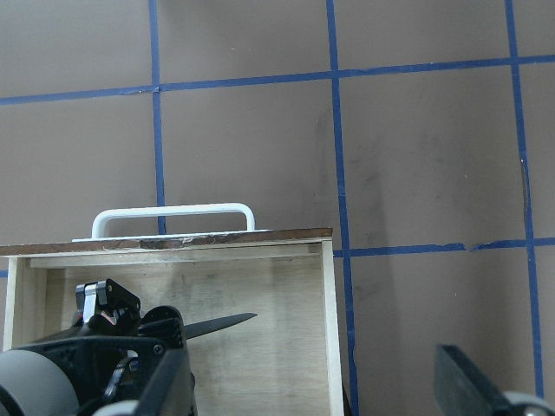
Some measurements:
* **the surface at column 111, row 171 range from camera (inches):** 21.5
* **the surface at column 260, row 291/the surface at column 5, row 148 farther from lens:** surface at column 5, row 148
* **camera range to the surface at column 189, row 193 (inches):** 21.3
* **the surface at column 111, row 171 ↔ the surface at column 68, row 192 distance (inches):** 2.6
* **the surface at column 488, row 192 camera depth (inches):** 20.6
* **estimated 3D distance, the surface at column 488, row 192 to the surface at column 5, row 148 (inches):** 25.9
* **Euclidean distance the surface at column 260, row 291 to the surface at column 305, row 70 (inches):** 11.8
